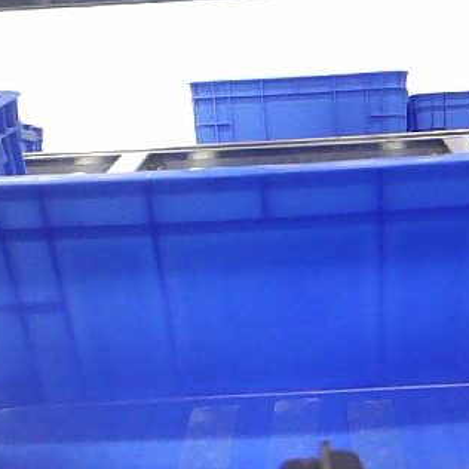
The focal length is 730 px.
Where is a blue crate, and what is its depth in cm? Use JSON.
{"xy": [359, 104], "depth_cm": 148.9}
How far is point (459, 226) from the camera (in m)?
0.450
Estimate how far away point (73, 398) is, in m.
0.502
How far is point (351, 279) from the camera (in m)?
0.464
